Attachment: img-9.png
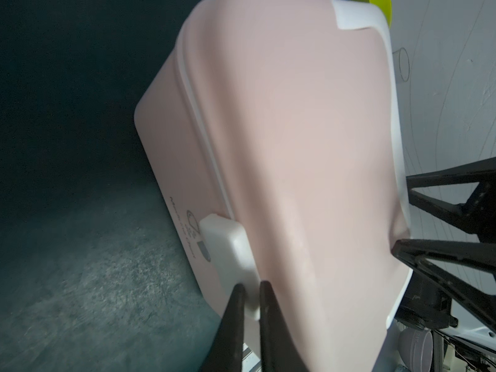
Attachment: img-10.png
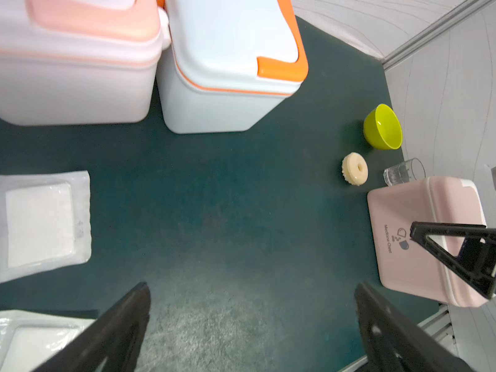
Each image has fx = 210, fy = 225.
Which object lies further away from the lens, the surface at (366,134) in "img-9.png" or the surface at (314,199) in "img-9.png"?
surface at (366,134) in "img-9.png"

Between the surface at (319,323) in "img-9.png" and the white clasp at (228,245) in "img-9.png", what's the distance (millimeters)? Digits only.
57

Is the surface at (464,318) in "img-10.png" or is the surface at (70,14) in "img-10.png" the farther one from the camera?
surface at (464,318) in "img-10.png"

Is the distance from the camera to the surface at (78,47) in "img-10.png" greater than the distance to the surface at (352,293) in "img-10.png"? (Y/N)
N

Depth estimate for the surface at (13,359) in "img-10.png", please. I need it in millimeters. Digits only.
201

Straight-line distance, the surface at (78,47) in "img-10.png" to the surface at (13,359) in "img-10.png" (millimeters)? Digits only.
267

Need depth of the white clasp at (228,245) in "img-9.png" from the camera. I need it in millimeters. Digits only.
93

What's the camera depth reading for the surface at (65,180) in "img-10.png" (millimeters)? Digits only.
241

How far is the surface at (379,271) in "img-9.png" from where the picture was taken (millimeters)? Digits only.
141

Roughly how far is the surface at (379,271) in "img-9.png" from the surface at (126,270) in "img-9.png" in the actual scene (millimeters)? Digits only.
199

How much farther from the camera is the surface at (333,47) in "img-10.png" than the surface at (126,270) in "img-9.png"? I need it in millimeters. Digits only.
377

